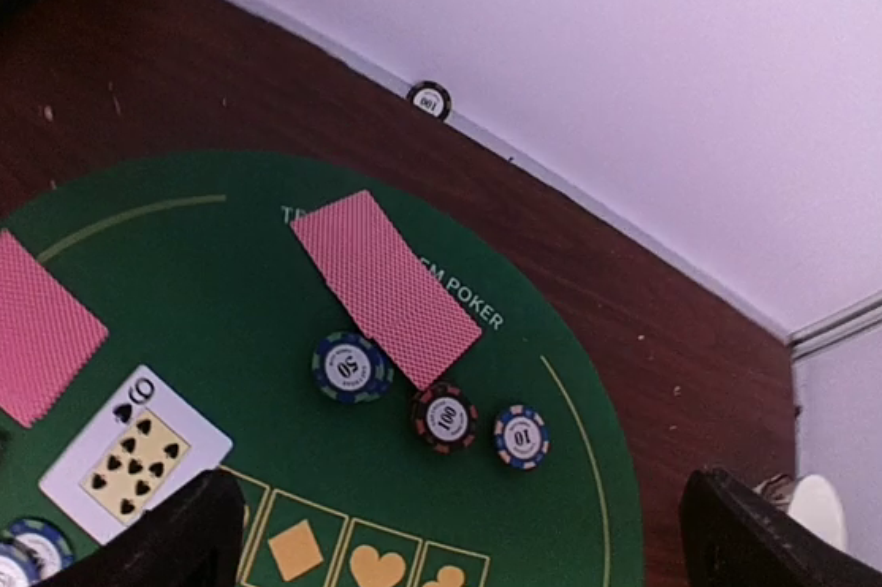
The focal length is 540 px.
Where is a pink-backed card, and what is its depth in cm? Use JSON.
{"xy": [385, 288], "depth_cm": 33.2}
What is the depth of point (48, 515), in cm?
18.0
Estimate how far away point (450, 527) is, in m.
0.28
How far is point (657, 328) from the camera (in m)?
0.45
